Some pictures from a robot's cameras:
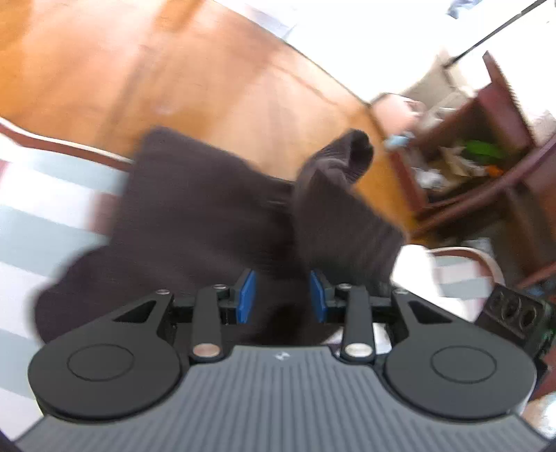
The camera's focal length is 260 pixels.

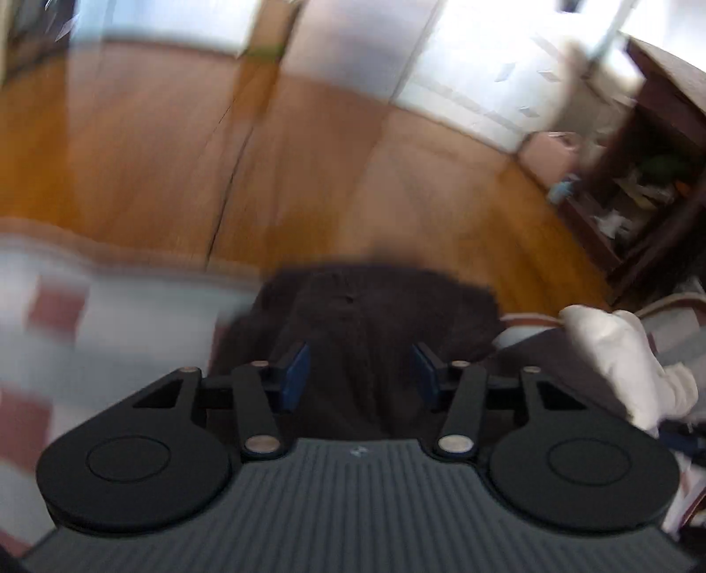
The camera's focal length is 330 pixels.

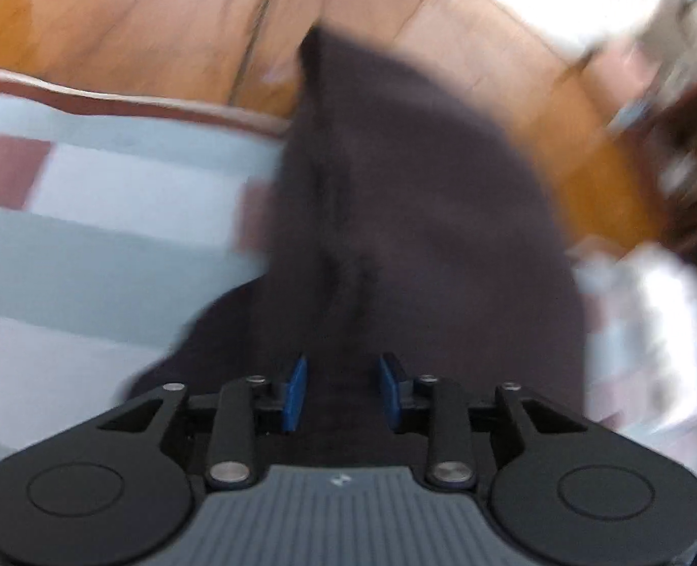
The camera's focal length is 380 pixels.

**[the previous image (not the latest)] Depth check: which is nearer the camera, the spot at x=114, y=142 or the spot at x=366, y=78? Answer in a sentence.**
The nearer one is the spot at x=114, y=142.

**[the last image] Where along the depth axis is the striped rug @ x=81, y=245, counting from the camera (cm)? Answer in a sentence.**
It's roughly 14.7 cm from the lens.

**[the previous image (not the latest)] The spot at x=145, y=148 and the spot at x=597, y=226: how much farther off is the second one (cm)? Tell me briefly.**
Roughly 55.2 cm farther from the camera.

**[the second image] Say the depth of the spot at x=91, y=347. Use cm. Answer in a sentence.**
I'd say 22.0 cm.

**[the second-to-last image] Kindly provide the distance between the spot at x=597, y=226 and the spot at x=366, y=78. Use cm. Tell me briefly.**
~107.2 cm

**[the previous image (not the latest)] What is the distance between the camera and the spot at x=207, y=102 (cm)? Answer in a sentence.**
I'd say 58.9 cm.

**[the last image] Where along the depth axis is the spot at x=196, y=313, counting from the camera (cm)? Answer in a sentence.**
That's 16.8 cm.

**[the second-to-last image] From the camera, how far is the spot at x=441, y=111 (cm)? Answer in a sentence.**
The spot at x=441, y=111 sits about 125.4 cm away.

